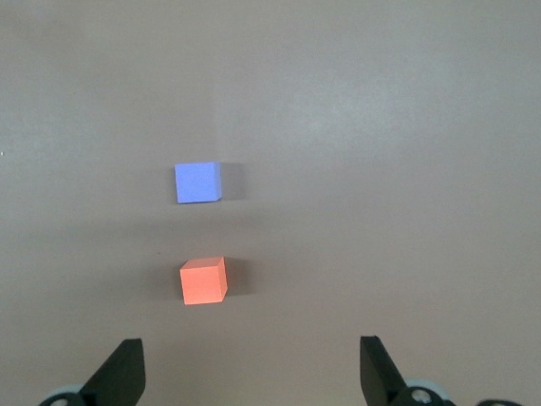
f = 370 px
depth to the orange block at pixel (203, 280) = 0.60 m
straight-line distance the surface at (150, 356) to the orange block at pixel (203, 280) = 0.22 m
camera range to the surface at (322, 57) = 0.60 m
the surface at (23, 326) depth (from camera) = 0.68 m
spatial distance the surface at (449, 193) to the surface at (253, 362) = 0.46 m
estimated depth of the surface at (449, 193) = 0.62 m
